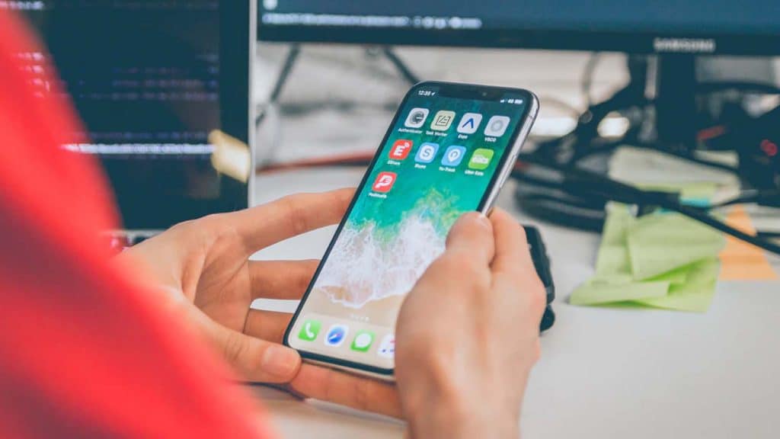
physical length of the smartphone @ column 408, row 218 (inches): 6.2
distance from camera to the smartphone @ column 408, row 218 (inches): 22.2
